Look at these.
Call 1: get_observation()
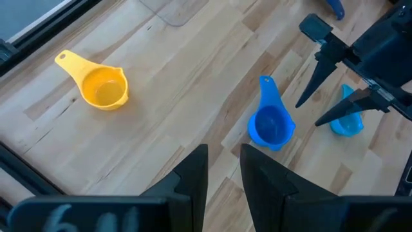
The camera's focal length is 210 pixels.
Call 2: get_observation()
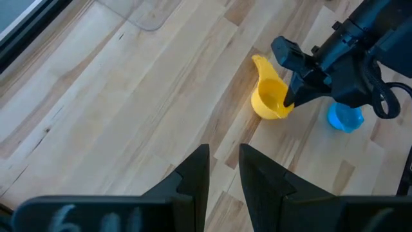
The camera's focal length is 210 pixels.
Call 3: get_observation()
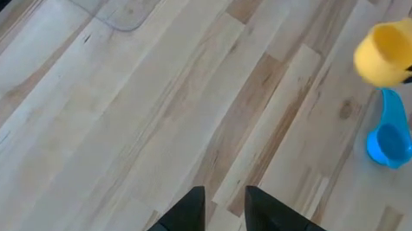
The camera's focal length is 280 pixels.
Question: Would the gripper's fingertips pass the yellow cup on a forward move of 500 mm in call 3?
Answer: Yes.

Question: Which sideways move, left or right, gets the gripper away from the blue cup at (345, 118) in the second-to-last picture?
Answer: Left.

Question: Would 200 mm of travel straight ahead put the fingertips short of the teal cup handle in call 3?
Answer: Yes.

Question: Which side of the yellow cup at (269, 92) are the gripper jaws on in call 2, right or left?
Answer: Left.

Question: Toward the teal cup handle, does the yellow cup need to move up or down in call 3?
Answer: Down.

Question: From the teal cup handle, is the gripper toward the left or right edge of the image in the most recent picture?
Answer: Left.

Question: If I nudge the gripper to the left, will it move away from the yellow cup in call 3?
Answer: Yes.

